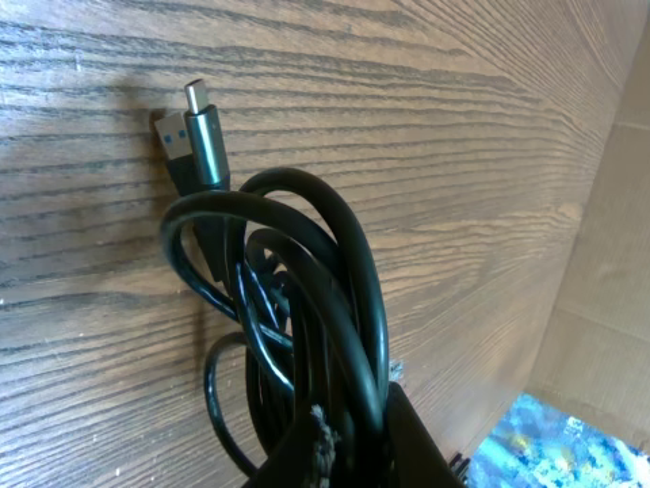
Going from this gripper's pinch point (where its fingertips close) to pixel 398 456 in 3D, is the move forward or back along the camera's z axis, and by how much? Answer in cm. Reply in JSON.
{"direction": "back", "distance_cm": 3.4}

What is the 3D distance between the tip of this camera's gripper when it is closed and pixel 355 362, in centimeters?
2.2

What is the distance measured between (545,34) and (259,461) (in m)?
0.410

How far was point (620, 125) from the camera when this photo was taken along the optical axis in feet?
2.516

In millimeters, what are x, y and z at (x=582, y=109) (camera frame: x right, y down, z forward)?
(352, -184, 566)

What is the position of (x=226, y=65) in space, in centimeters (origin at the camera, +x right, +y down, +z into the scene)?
(-3.4, -6.2, 15.7)

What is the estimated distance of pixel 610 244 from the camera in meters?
0.801

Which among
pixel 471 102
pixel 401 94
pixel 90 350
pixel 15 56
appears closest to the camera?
pixel 15 56

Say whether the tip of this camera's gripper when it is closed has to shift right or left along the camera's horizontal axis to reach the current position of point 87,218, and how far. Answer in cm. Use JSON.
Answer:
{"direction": "left", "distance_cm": 7.9}

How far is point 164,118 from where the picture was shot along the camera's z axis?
5.50 inches

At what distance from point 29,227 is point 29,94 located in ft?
0.116

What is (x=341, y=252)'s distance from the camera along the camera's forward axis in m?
0.086

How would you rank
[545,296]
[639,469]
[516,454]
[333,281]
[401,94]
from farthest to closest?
[516,454] → [639,469] → [545,296] → [401,94] → [333,281]

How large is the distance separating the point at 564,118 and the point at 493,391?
424mm

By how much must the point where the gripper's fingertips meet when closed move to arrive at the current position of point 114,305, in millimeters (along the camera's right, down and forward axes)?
(-78, -13, 60)

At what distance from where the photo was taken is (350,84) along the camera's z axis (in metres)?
0.207

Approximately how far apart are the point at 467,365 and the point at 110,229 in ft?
1.534

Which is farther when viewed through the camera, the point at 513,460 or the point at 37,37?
the point at 513,460

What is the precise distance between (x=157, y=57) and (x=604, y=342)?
954 millimetres

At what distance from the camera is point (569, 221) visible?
73.8cm

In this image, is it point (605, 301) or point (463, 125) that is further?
point (605, 301)

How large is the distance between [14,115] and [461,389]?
0.526 meters

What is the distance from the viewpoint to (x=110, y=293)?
15.2cm

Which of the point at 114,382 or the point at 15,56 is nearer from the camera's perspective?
the point at 15,56

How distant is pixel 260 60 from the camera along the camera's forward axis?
16.7 cm

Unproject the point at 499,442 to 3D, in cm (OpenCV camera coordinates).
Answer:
(42.0, 47.8, 101.9)

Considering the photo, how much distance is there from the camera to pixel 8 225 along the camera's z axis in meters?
0.125
